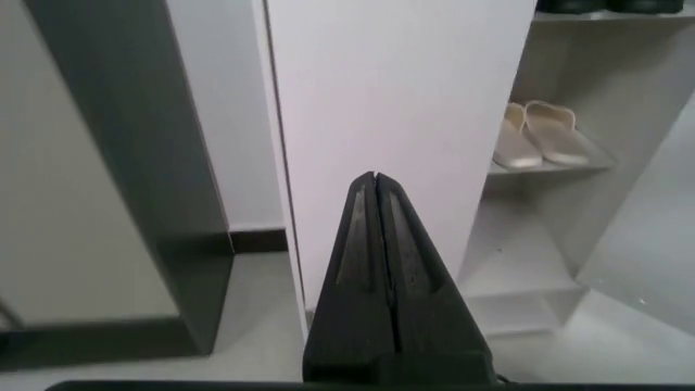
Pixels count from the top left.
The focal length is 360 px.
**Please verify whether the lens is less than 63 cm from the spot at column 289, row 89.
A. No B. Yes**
B.

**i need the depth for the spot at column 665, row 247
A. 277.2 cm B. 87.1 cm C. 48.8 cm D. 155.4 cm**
C.

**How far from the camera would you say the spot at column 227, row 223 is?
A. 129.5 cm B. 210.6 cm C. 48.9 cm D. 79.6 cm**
D.

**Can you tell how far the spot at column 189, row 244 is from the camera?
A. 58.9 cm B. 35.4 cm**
A.

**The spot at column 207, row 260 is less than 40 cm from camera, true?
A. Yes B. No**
B.

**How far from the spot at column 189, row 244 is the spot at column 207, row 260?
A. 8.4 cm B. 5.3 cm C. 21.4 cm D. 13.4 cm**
A.

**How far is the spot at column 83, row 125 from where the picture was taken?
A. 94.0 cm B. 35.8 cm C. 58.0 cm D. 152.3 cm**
B.

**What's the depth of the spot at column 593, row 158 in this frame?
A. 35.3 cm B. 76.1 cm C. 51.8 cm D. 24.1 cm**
C.

